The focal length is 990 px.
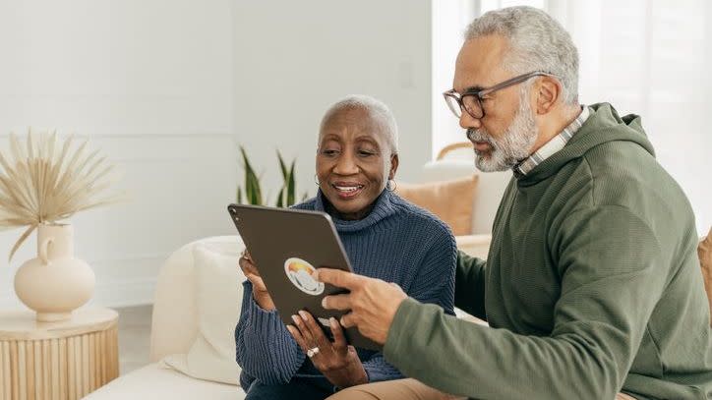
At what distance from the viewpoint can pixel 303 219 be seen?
1.53 meters

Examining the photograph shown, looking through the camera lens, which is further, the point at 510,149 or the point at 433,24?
the point at 433,24

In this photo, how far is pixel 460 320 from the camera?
146cm

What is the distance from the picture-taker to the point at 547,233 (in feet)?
5.22

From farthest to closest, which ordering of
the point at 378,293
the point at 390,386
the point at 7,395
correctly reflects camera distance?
the point at 7,395 > the point at 390,386 > the point at 378,293

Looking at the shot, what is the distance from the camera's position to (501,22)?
165 centimetres

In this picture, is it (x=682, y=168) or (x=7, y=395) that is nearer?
(x=7, y=395)

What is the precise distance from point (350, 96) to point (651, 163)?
73cm

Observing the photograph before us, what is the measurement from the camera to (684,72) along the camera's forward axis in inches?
138

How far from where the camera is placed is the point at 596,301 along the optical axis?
1417 millimetres

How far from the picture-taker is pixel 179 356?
2.63 metres

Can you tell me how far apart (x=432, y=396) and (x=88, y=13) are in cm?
416

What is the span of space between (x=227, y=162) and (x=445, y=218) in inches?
106

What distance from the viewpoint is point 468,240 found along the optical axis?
3160 mm

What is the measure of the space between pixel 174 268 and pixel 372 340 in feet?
3.94

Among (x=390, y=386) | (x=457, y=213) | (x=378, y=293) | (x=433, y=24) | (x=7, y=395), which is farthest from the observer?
(x=433, y=24)

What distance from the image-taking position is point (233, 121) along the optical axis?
596 centimetres

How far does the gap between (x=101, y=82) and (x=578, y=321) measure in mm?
4497

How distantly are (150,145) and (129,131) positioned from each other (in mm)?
158

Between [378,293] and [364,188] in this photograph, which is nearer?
[378,293]

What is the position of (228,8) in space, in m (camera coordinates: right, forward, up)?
(-0.76, 5.92, 1.15)

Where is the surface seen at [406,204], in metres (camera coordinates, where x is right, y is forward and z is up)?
(0.11, 2.11, -0.01)

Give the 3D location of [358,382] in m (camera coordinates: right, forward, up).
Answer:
(0.00, 1.88, -0.35)
